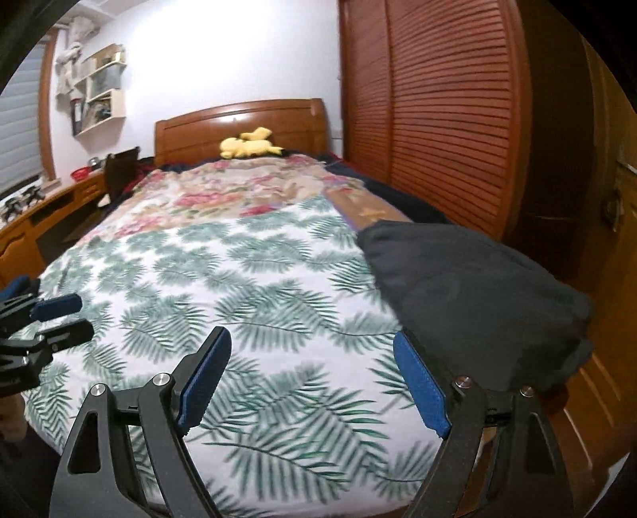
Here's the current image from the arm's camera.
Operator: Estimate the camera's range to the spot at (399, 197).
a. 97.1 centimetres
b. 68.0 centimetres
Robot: b
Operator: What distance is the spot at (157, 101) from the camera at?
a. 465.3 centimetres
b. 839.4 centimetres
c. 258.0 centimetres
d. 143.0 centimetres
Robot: d
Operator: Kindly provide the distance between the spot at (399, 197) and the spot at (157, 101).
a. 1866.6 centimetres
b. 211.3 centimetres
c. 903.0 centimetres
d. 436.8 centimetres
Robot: b
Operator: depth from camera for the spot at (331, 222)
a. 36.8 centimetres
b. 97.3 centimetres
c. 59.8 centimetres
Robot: c
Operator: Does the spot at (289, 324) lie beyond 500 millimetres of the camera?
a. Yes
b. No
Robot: b
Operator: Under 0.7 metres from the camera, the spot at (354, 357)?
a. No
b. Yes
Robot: b
